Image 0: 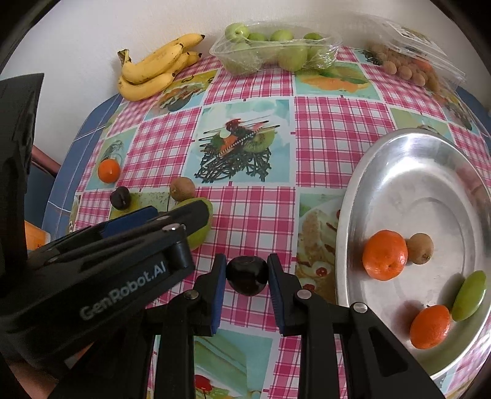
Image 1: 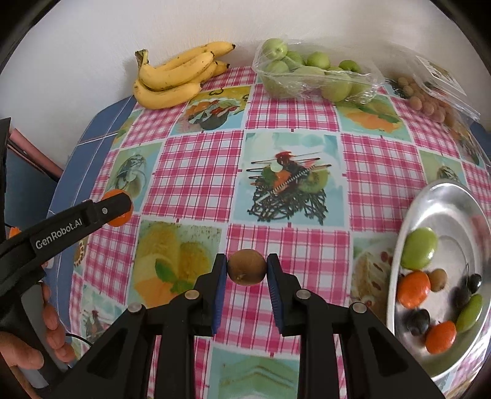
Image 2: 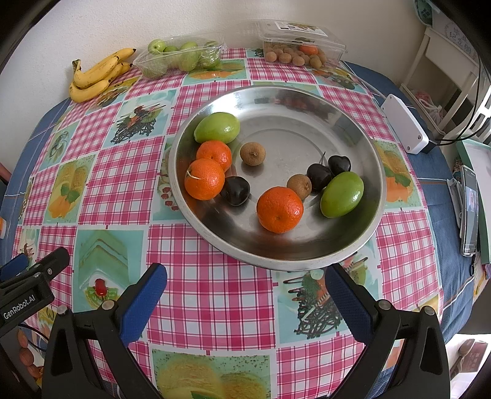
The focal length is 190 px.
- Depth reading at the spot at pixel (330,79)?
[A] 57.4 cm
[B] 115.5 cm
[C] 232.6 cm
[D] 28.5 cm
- D
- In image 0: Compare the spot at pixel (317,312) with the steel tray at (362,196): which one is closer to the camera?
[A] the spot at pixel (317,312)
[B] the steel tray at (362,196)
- A
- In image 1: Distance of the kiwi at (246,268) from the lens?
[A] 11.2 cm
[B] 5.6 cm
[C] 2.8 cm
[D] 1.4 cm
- A
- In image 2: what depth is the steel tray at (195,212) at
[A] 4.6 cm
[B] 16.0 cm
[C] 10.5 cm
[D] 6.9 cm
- B
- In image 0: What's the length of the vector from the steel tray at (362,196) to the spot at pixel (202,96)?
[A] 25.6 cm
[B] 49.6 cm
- A
